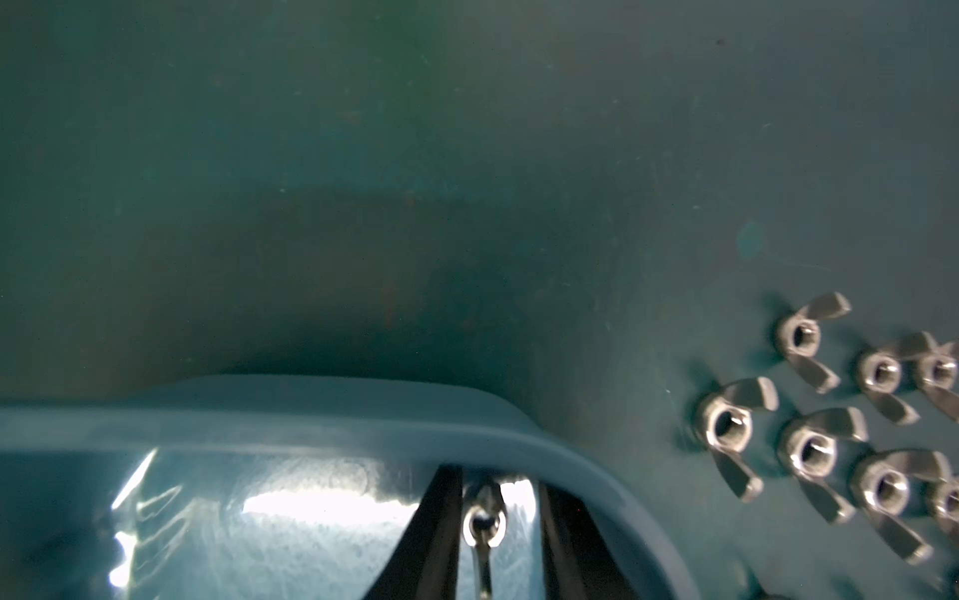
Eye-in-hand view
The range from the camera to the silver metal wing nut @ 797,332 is 14cm.
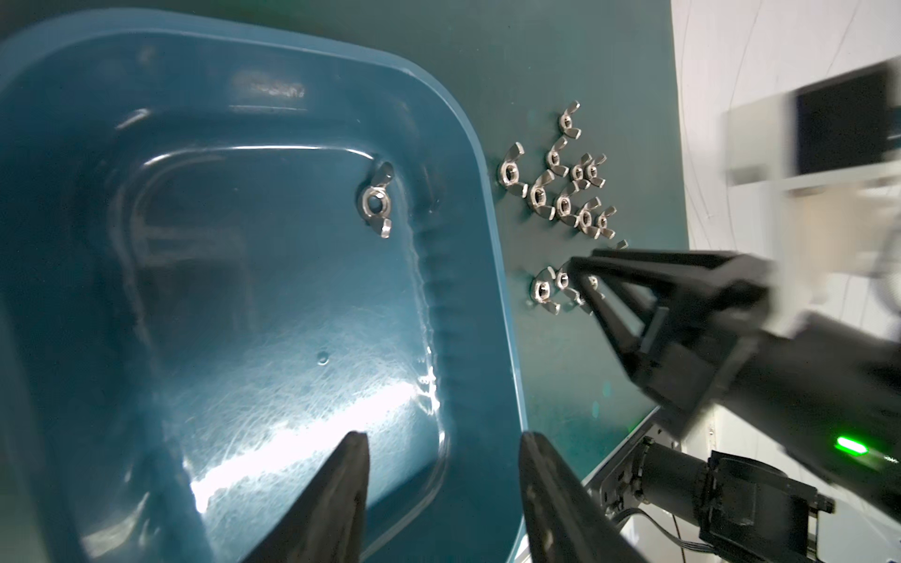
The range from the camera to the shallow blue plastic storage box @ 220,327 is 14cm.
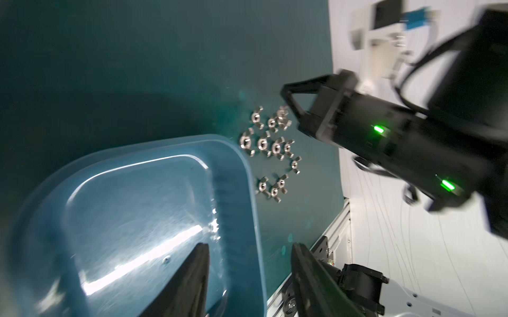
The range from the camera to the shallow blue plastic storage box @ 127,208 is 17cm.
